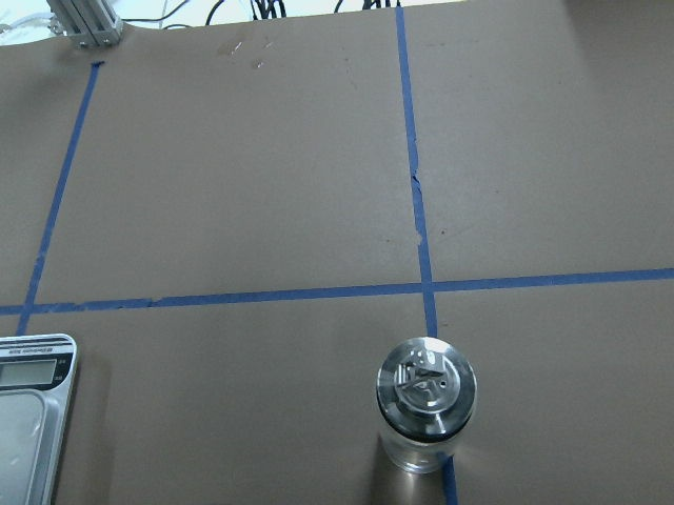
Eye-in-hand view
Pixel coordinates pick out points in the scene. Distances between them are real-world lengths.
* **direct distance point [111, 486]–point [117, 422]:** 5.1 cm
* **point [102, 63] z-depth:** 63.6 cm
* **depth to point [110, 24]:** 62.1 cm
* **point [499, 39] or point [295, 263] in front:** point [295, 263]
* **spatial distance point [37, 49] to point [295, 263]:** 50.4 cm
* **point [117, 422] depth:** 42.3 cm
